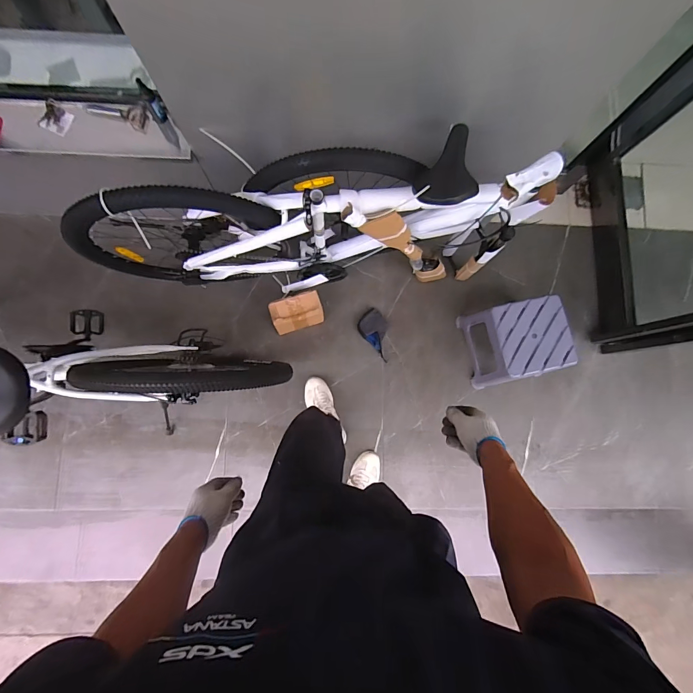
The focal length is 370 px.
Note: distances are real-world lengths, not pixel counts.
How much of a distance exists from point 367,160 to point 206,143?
1.534ft

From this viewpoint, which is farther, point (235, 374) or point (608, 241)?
point (608, 241)

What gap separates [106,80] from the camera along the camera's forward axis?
1071mm

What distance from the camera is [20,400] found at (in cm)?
65.8

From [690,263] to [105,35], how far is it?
2.248m

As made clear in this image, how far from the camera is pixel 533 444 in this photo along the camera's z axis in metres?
1.436

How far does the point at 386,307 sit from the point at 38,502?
4.960 ft

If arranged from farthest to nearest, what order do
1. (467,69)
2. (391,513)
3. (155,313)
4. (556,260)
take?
(556,260)
(155,313)
(467,69)
(391,513)

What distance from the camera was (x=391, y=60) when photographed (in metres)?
0.990

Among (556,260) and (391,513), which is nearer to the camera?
(391,513)

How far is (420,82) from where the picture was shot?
3.398 ft

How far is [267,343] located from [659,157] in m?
1.954

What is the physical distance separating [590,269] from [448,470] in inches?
40.23

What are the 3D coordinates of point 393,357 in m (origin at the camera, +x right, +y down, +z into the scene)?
(0.184, 0.043, 1.450)

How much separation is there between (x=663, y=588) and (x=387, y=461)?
1.381 metres

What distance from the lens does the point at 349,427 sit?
1413 millimetres

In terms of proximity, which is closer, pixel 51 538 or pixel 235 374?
pixel 235 374

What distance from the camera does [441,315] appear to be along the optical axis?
1.510 meters

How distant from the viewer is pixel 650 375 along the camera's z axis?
58.04 inches

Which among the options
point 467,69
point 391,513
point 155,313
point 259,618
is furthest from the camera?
point 155,313

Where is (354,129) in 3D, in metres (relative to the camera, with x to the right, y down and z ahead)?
(0.025, -0.660, 1.120)

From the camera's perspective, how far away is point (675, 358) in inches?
57.52

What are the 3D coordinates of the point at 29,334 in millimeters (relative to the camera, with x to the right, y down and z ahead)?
(-1204, -45, 1398)
